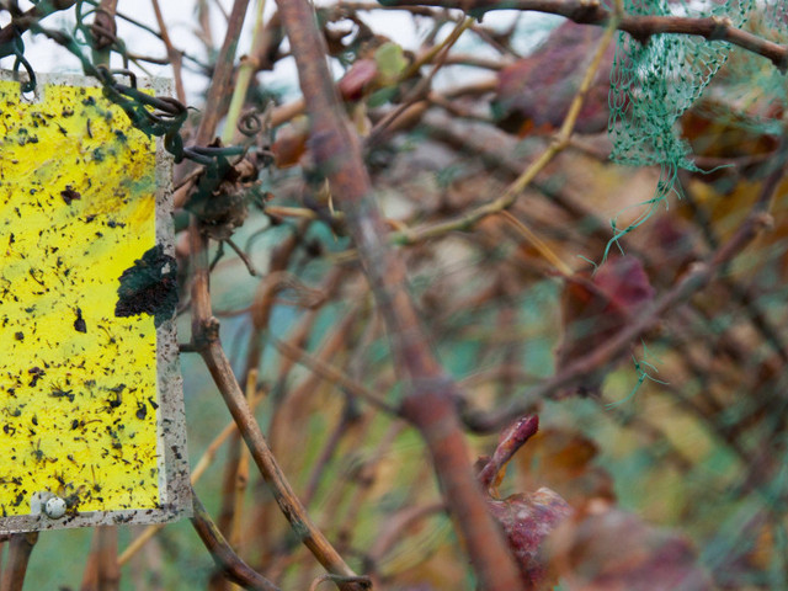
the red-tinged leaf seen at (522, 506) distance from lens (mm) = 606
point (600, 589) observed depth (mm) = 649
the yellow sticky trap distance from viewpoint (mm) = 579
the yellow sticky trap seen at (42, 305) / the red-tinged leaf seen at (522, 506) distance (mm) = 269
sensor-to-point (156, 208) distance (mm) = 590
